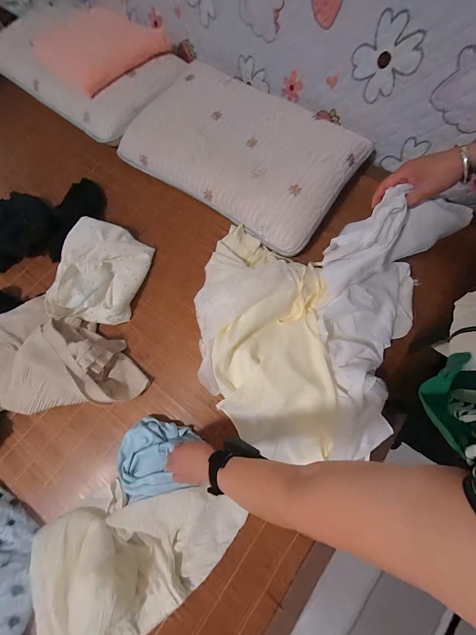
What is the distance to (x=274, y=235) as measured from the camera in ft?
2.196

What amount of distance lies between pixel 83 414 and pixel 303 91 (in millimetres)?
1101

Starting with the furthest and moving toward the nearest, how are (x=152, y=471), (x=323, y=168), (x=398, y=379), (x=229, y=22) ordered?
(x=229, y=22), (x=323, y=168), (x=398, y=379), (x=152, y=471)

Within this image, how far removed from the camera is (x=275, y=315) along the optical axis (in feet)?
2.001

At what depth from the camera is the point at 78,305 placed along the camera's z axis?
24.84 inches

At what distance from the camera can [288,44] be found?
2.335ft

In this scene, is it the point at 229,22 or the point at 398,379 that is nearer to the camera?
the point at 398,379

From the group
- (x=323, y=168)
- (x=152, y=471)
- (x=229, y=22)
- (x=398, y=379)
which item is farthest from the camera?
(x=229, y=22)

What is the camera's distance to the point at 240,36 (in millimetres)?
761

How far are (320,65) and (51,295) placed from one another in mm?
972

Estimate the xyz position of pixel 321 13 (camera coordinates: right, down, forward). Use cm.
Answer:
(20.9, -76.4, 63.3)

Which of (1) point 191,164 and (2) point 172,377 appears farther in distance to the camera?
(1) point 191,164

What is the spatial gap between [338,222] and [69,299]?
747 mm

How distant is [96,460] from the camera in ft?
1.897

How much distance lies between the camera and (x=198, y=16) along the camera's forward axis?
782 mm

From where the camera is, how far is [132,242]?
702 millimetres

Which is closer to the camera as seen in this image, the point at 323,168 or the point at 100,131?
the point at 323,168

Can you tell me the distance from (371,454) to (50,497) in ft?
2.314

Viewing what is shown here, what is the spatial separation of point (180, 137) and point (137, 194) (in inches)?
8.21

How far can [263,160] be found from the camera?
694 millimetres

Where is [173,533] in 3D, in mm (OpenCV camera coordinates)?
(-130, 438, 510)

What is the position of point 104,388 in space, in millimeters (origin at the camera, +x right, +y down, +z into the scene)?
(-311, 165, 584)

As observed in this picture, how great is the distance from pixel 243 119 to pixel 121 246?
50.8cm
